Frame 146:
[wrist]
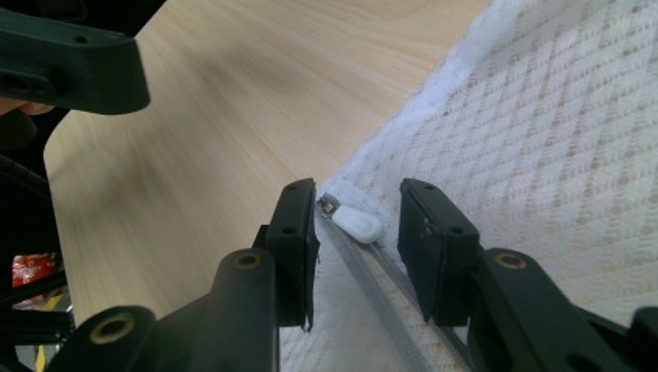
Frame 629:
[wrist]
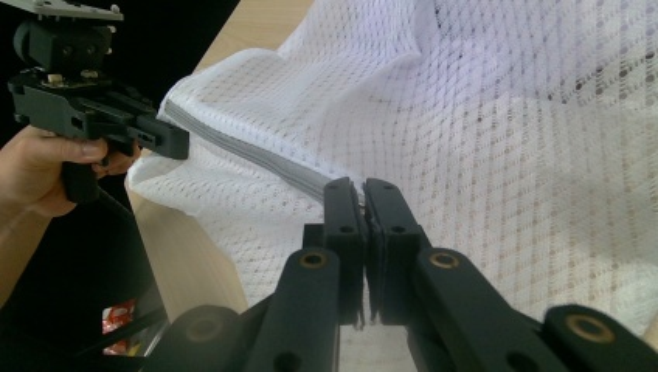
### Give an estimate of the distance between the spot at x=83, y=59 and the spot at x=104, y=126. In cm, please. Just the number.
5.8

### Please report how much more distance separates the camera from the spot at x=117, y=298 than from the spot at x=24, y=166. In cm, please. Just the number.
118.4

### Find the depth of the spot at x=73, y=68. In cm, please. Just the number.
22.7

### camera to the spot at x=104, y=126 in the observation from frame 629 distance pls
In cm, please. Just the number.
21.1

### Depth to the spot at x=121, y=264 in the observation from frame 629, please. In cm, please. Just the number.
135.9

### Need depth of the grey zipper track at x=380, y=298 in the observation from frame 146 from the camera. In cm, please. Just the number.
12.0

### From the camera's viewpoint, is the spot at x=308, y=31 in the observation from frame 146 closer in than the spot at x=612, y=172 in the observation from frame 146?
nope

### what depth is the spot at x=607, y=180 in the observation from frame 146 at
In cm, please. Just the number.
9.7

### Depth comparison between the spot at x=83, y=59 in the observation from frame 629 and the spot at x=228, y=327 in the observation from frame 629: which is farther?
spot at x=83, y=59 in the observation from frame 629

